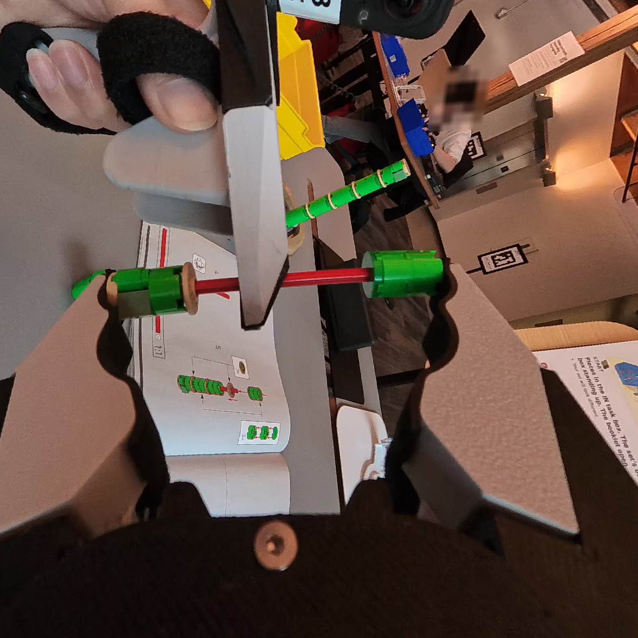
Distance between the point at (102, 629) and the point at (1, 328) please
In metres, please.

about 0.205 metres

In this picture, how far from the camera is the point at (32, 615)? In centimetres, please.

about 4.4 centimetres

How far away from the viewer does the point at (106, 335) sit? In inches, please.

about 3.5 inches

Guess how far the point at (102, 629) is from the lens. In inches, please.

about 1.7 inches

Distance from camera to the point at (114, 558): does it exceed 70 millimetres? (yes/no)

no

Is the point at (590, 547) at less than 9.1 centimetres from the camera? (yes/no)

yes

